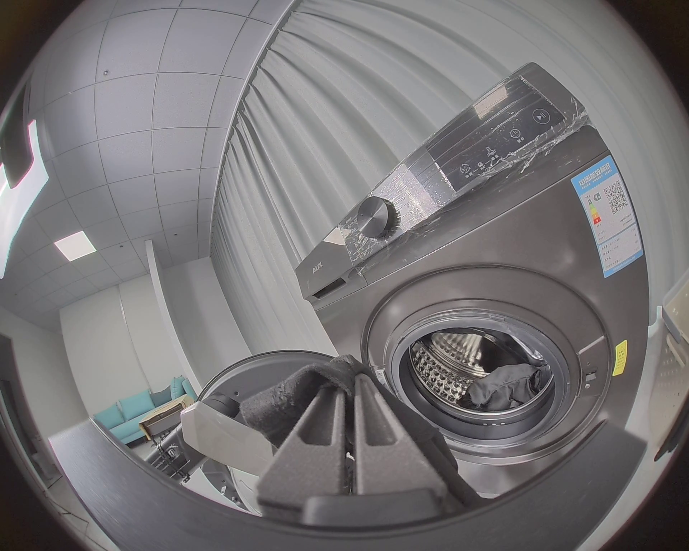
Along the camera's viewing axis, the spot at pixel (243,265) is 2304 millimeters out.
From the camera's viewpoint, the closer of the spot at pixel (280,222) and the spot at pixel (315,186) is the spot at pixel (315,186).
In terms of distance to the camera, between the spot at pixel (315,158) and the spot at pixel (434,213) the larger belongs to the spot at pixel (315,158).
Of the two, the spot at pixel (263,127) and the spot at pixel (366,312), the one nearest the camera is the spot at pixel (366,312).
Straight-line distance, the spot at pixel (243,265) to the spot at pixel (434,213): 2553 millimeters.
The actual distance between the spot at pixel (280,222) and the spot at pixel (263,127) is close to 867 millimeters.
